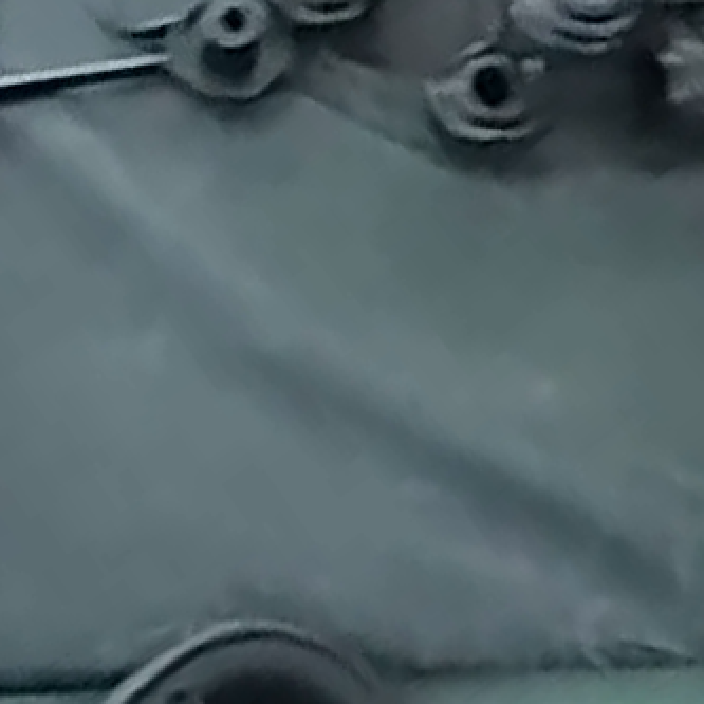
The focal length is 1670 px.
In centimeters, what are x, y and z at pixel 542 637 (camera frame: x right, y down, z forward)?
(6.1, 9.2, 57.4)

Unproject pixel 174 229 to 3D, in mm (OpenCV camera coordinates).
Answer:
(-62, -43, 587)

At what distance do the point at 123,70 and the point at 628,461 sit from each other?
22.2cm

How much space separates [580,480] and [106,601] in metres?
0.163

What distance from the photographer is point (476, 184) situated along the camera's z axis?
23.47 inches

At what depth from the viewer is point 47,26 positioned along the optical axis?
0.596m

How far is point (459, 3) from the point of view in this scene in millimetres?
611

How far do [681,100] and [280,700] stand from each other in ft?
0.801

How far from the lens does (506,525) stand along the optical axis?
0.574 metres

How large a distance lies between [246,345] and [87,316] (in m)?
0.057

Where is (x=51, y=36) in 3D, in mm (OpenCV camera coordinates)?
(-109, -114, 595)

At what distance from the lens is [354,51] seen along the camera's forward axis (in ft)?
2.007

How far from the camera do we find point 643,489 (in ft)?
1.915

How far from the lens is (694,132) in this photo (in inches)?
23.40

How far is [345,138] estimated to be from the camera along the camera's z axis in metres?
0.602

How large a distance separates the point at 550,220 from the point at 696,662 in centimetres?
15.4

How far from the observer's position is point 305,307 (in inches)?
23.05
